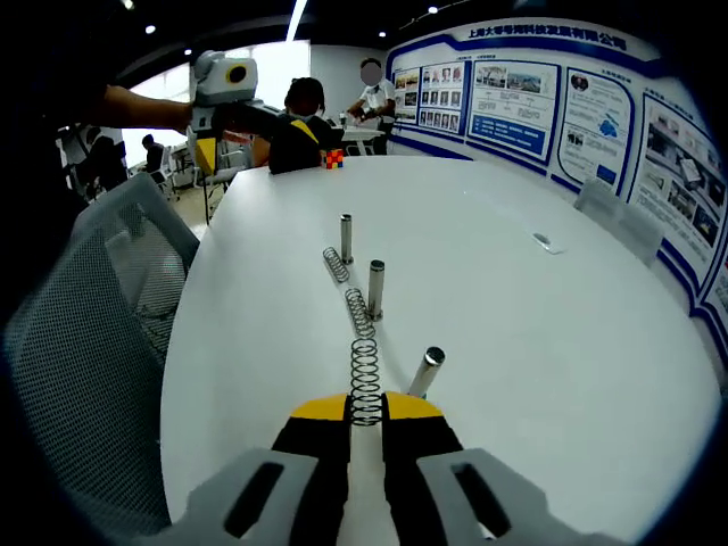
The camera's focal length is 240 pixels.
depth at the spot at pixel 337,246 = 31 cm
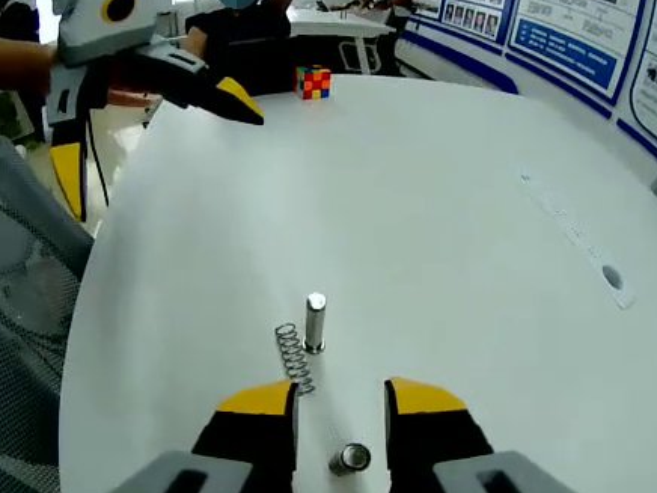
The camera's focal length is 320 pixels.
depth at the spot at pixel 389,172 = 39 cm
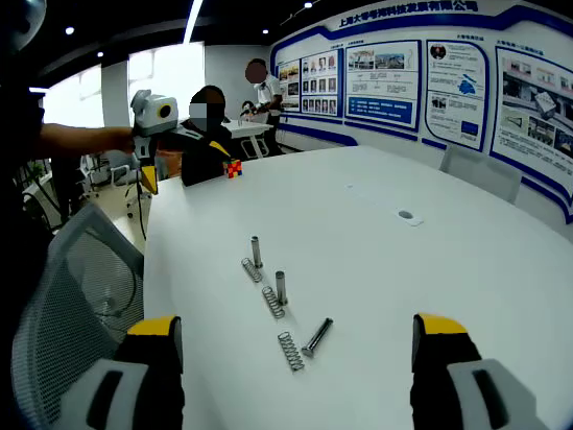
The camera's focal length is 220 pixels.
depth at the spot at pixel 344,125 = 289 cm
